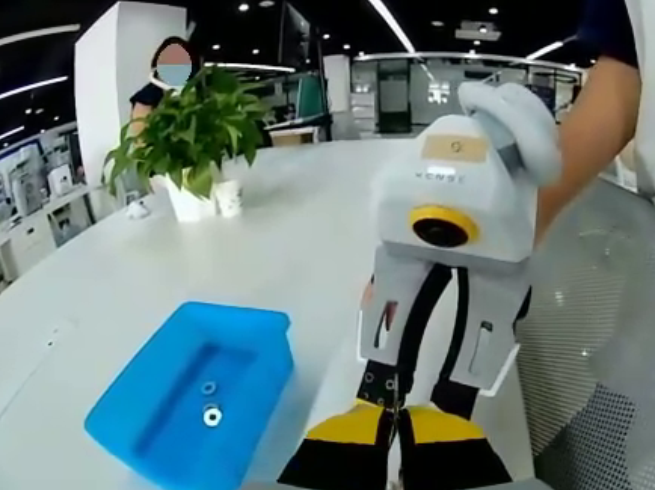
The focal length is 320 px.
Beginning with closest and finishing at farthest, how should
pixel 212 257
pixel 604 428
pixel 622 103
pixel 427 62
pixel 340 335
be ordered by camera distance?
1. pixel 604 428
2. pixel 622 103
3. pixel 340 335
4. pixel 212 257
5. pixel 427 62

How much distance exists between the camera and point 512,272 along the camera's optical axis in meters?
0.139

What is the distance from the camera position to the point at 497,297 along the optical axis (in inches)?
5.53

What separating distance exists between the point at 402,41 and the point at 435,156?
5.665 meters

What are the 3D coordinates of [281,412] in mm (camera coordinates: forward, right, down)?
(226, -42, 130)

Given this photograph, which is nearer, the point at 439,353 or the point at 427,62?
the point at 439,353

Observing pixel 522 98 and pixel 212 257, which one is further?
pixel 212 257

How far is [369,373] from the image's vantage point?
0.155 m

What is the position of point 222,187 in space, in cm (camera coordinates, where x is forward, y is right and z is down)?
(67.1, -23.4, -12.6)

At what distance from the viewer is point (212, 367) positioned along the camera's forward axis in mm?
278

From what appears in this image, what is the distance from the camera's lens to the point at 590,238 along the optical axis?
0.719 ft

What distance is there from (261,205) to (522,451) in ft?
2.290

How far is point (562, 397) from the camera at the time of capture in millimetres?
180

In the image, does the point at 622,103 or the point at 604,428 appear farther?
the point at 622,103

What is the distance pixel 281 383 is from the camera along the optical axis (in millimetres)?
244

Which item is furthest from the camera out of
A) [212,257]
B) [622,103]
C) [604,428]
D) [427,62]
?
[427,62]

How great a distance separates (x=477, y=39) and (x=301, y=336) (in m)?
5.888

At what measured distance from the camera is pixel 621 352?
0.160 metres

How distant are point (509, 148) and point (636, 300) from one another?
0.190 meters

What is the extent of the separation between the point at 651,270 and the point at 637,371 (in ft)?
0.269

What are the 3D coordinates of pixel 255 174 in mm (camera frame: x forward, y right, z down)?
(1123, -265, -255)

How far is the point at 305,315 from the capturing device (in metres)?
0.339

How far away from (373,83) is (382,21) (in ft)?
3.804
